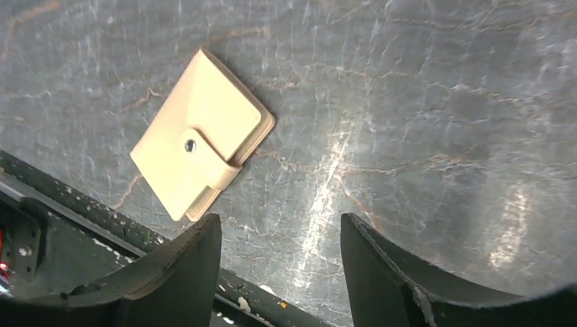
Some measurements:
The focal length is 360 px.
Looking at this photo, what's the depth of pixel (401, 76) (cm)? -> 21.0 centimetres.
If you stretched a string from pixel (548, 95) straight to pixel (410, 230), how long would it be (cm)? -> 9.7 centimetres.
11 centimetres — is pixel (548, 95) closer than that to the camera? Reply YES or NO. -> NO.
